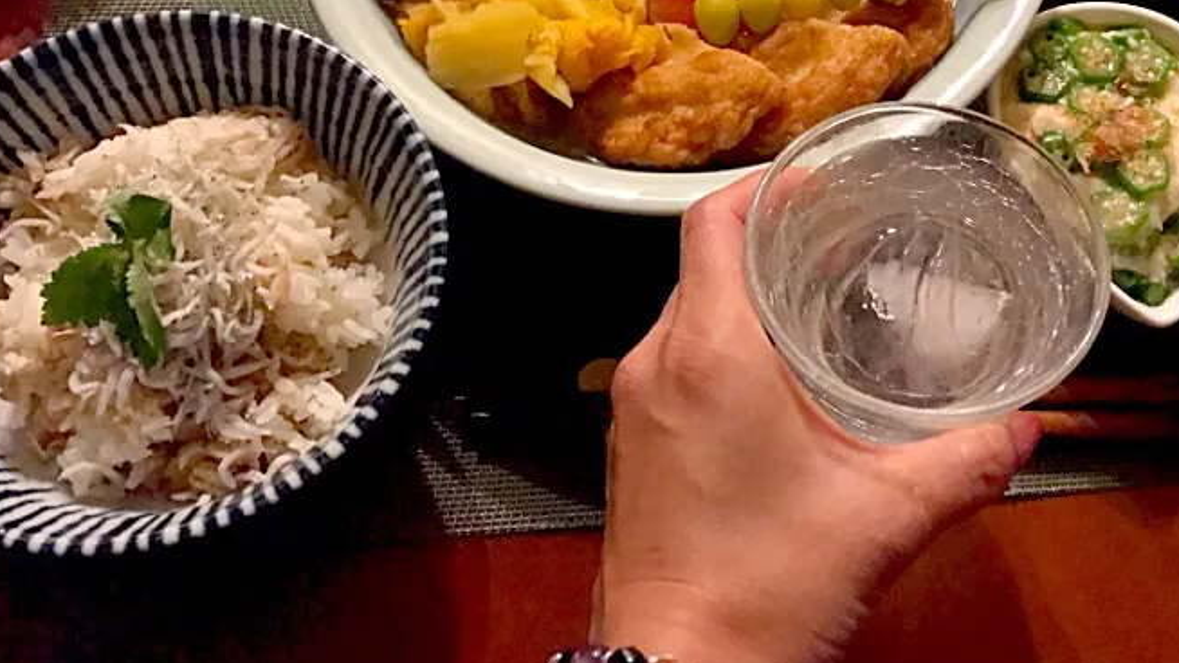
Question: I need the width of the clear drinking glass at x=923, y=269.
1: 8.1 centimeters
2: 13.0 centimeters
Answer: 1

Question: Is the green placemat at x=545, y=424 farther from the camera than the clear drinking glass at x=923, y=269, or is it the other way around?
1: the clear drinking glass
2: the green placemat
Answer: 2

